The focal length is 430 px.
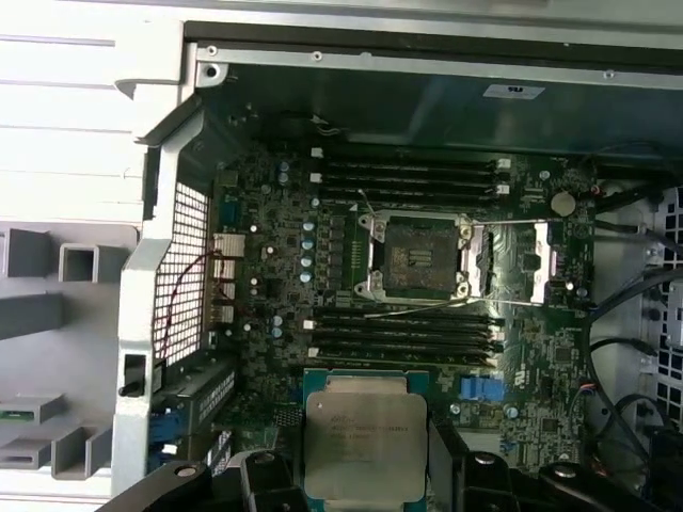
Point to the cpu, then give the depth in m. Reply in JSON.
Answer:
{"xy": [365, 443], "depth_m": 0.149}

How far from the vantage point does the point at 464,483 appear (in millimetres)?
100

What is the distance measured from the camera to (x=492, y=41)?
19.6 cm

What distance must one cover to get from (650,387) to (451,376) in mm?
175

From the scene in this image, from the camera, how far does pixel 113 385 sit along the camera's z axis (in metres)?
0.359

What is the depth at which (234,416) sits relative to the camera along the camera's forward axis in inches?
11.65

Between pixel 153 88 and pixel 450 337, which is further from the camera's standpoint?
pixel 450 337

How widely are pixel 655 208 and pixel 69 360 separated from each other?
519 mm

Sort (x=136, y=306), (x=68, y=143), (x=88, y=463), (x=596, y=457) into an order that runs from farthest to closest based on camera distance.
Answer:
1. (x=68, y=143)
2. (x=596, y=457)
3. (x=88, y=463)
4. (x=136, y=306)

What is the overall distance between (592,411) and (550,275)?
5.80 inches

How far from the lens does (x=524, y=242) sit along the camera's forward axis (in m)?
0.346

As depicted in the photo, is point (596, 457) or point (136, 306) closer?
point (136, 306)

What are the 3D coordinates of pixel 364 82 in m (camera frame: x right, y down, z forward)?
(0.013, -0.092, 0.219)

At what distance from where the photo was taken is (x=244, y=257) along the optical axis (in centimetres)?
34.2

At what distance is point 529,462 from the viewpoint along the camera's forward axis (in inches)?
13.56

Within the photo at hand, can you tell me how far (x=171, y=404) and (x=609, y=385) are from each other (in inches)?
13.66

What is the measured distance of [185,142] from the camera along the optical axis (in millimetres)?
212

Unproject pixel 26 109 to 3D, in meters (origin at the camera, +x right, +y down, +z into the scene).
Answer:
(-0.276, -0.133, 0.369)
